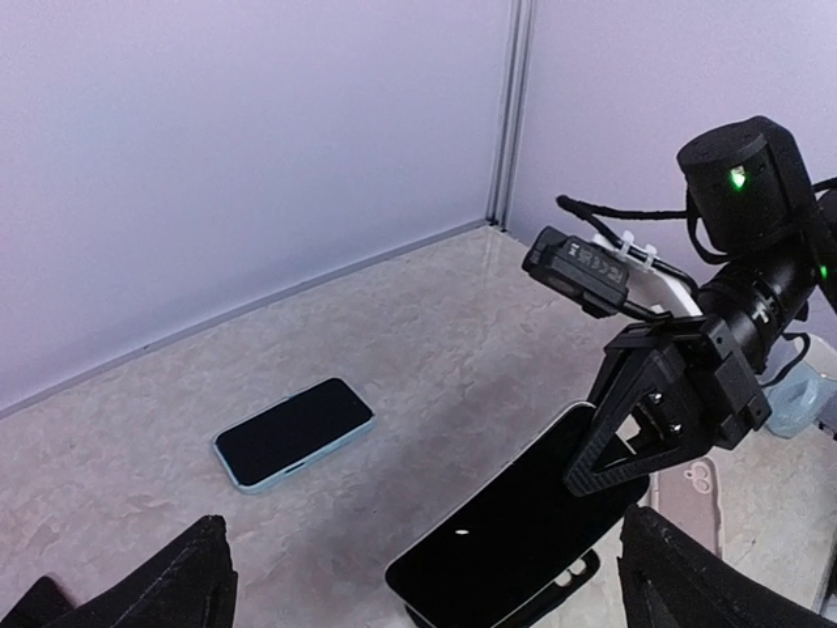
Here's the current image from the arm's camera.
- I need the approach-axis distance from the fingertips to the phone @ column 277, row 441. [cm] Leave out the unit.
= 24.9
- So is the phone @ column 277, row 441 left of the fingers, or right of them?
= left
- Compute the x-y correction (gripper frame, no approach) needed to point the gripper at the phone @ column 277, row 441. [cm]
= left: 13.1; down: 19.5
